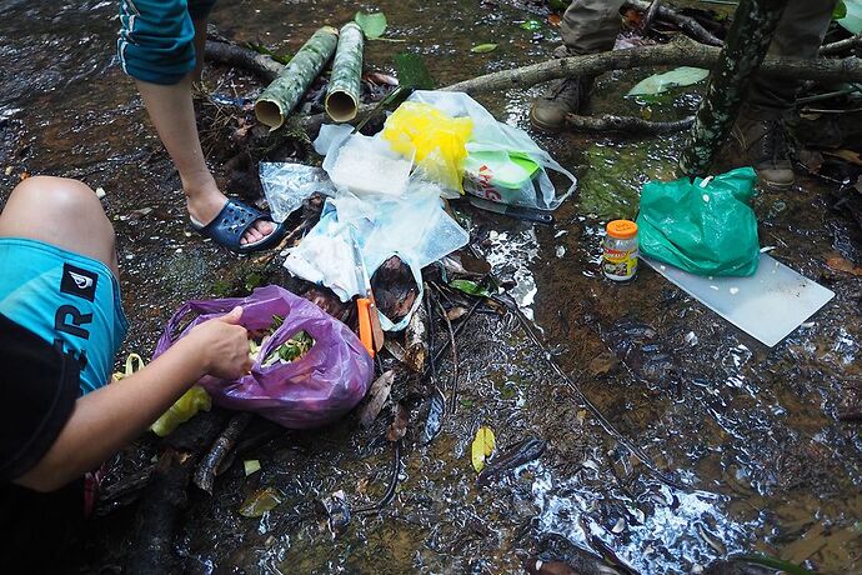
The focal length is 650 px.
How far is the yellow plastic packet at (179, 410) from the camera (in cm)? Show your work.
Endpoints: (150, 429), (208, 394)
Physical size ≈ 20.3 cm
Size in the image = √((208 - 150)² + (429 - 394)²) = 68 px
Distance = focal length · physical size / size in the image = 650 · 20.3 / 68 = 194.0 cm
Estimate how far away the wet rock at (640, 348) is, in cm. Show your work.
Endpoints: (614, 323), (667, 383)
Physical size ≈ 27.0 cm
Size in the image = √((667 - 614)² + (383 - 323)²) = 80 px
Distance = focal length · physical size / size in the image = 650 · 27.0 / 80 = 219.4 cm
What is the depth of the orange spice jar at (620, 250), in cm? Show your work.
Endpoints: (623, 219), (618, 282)
Physical size ≈ 23.0 cm
Size in the image = √((623 - 618)² + (282 - 219)²) = 63 px
Distance = focal length · physical size / size in the image = 650 · 23.0 / 63 = 237.3 cm
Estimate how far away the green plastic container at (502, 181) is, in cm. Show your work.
Endpoints: (464, 169), (540, 169)
Physical size ≈ 31.7 cm
Size in the image = 540 - 464 = 76 px
Distance = focal length · physical size / size in the image = 650 · 31.7 / 76 = 271.1 cm
